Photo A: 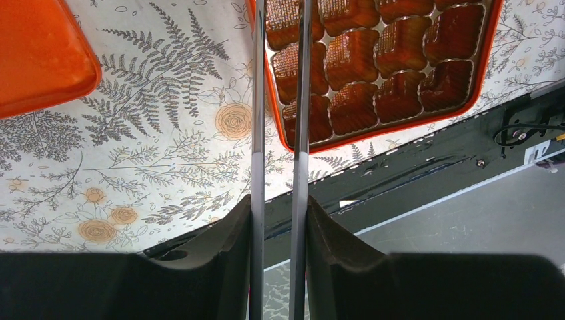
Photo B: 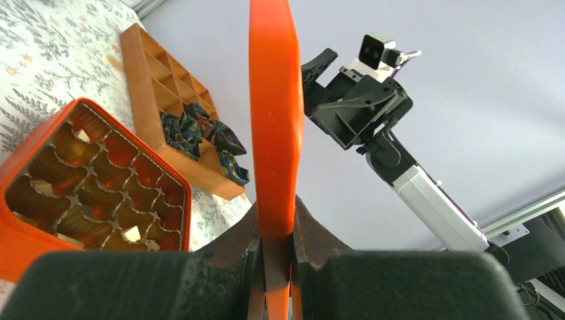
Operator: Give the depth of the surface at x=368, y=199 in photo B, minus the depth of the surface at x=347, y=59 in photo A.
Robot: 0.60 m.
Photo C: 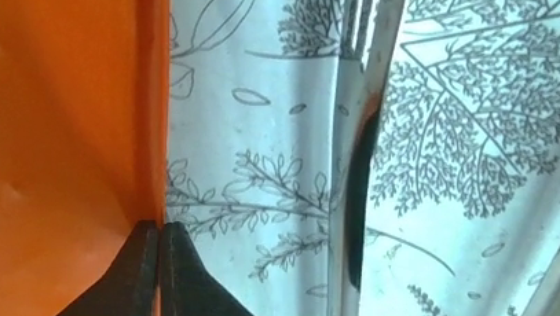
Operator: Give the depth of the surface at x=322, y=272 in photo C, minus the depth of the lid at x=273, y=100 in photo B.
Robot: 0.10 m.
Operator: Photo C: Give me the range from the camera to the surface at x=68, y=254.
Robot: 0.15 m.
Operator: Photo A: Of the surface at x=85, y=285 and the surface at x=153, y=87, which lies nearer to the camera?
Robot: The surface at x=85, y=285.
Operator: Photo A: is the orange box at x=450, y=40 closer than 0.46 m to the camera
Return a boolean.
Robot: True
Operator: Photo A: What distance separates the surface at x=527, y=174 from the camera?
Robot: 0.42 m.
